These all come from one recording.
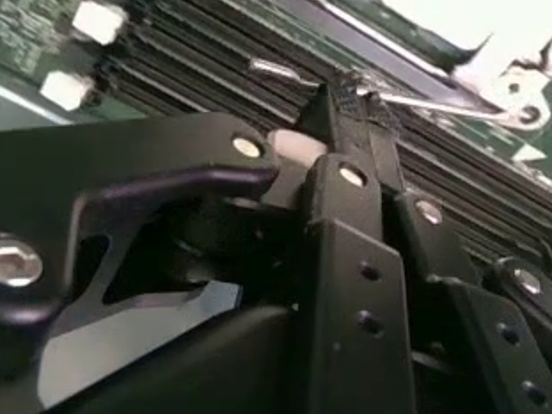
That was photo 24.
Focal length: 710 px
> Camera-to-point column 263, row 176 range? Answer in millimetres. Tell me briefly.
Roughly 108 mm from the viewpoint.
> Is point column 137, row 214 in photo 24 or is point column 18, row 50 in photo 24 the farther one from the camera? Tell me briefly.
Point column 18, row 50 in photo 24, it's more distant.
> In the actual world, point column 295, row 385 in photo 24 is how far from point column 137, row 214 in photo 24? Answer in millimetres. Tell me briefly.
About 34 mm.
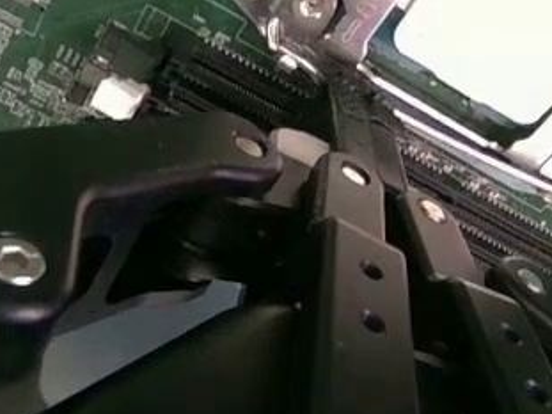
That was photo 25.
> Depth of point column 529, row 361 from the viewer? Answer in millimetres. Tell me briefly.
It's roughly 90 mm from the lens.
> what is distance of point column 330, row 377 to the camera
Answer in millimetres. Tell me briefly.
I'd estimate 72 mm.
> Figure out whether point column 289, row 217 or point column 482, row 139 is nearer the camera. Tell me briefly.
That's point column 289, row 217.
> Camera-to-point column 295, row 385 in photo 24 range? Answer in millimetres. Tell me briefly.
Roughly 74 mm.
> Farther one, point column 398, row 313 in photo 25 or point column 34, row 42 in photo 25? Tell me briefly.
point column 34, row 42 in photo 25
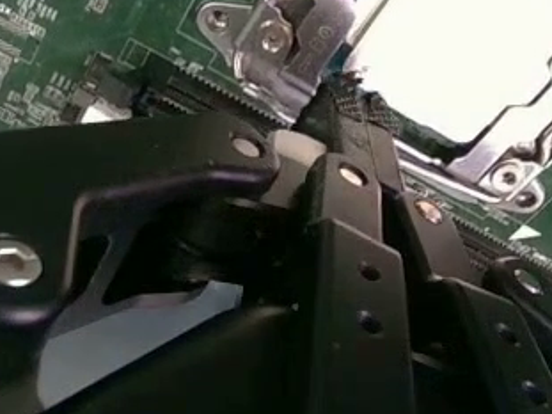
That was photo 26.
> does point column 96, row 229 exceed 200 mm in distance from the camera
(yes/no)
No
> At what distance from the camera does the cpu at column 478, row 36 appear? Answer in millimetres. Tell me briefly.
About 153 mm.
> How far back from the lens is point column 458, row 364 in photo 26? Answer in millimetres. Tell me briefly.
I'd say 92 mm.
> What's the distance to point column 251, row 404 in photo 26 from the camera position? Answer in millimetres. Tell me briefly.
About 74 mm.
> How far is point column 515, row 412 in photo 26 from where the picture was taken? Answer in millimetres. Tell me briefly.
I'd estimate 79 mm.
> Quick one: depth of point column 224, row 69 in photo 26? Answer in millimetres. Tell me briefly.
About 170 mm from the camera.
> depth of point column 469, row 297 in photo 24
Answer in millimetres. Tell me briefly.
It's about 98 mm away.
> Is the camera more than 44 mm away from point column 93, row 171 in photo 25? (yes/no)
Yes
